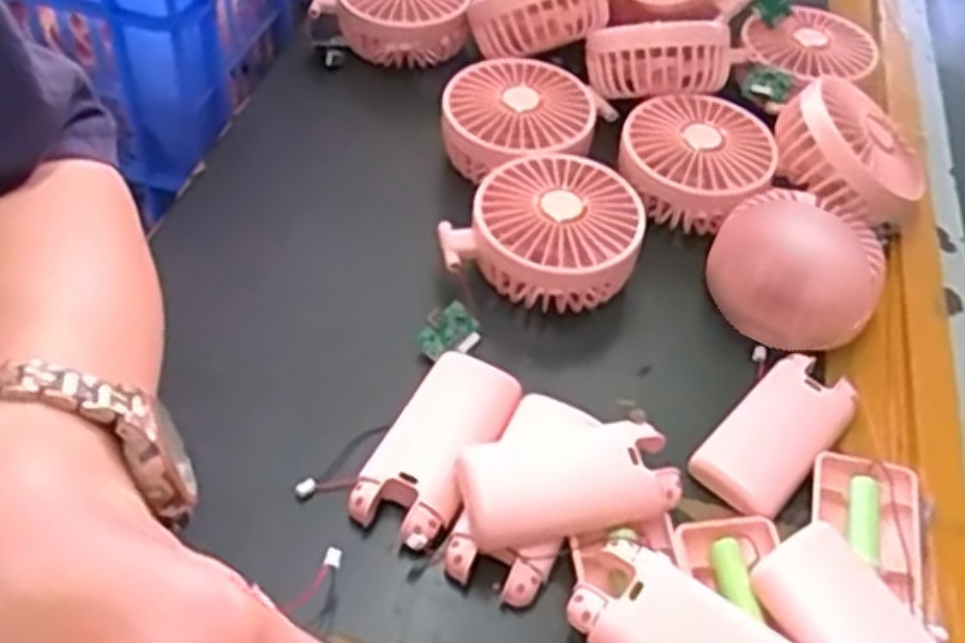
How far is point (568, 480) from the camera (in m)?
0.419
